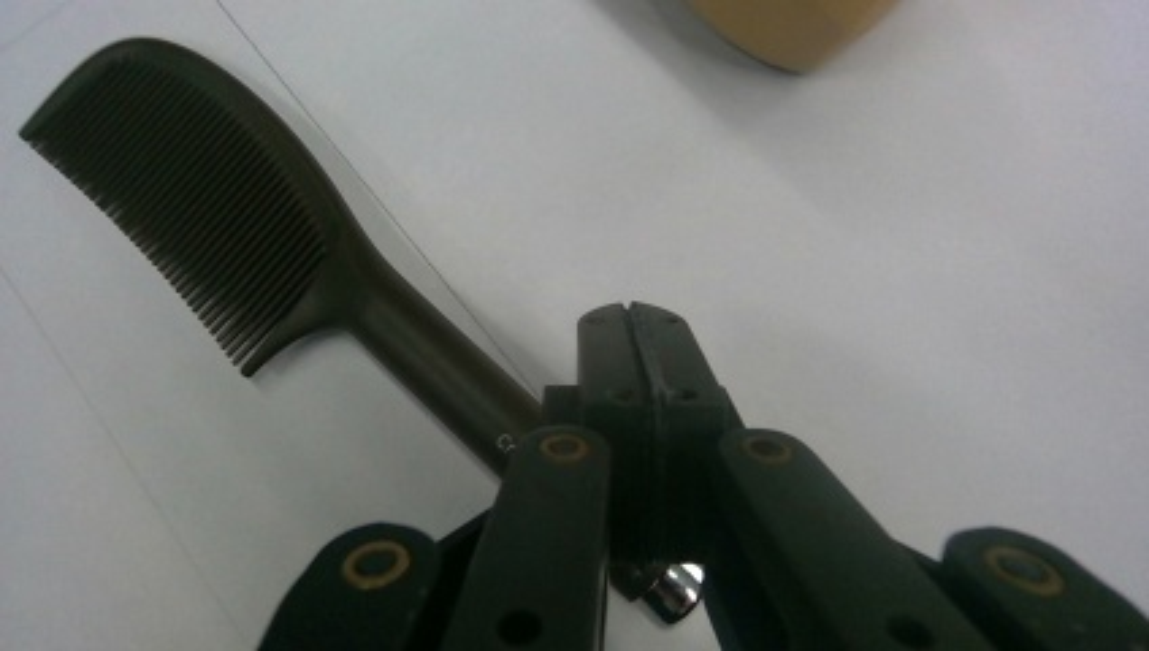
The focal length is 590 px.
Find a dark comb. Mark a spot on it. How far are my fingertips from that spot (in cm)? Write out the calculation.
Where the fingertips would meet: pixel (620, 359), depth ~ 11.2 cm
Dark comb: pixel (158, 131), depth ~ 16.1 cm
Ahead = object depth - fingertip depth = 16.1 - 11.2 = 4.9 cm
Right of the fingertips ~ -12.3 cm
Down from the fingertips ~ -6.0 cm
Total distance = sqrt(ahead**2 + right**2 + down**2) = sqrt(4.9**2 + (-12.3)**2 + (-6.0)**2) = 14.5 cm
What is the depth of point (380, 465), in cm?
14.7
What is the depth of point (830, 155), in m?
0.157
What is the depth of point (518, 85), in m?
0.164
